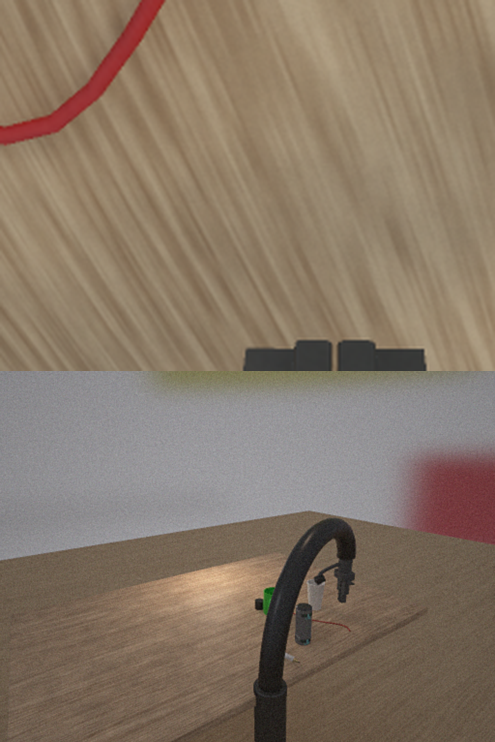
Operator: Need depth of the surface at [206, 343] from the camera. Round it.
Robot: Around 8 inches
Operator: From this vantage point, how far off is the surface at [173, 261]? Round it.
Robot: Around 8 inches
Operator: Work out how far the surface at [235, 326] is from the surface at [173, 261]. Round it.
Robot: Around 1 inch
